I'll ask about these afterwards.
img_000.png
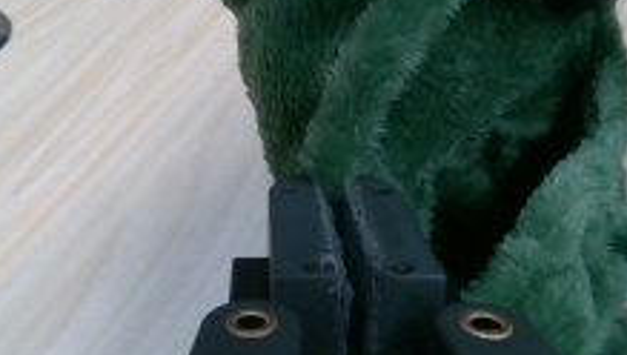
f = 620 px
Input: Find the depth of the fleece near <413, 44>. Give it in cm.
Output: 10.6 cm
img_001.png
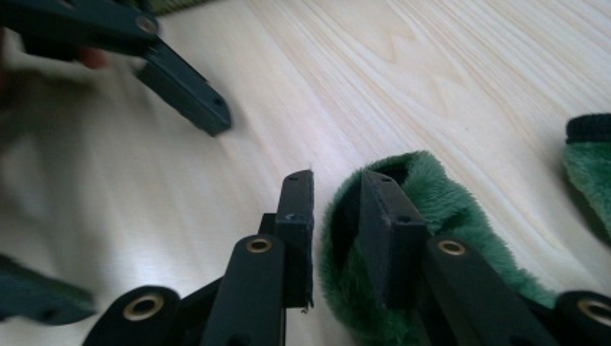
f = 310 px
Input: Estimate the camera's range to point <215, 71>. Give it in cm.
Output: 16.6 cm
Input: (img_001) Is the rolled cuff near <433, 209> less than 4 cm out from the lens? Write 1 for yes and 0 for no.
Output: 0
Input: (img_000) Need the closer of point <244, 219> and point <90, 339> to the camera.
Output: point <90, 339>
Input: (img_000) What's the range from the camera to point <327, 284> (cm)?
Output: 7.7 cm
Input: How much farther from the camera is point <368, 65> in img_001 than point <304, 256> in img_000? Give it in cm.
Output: 8.6 cm
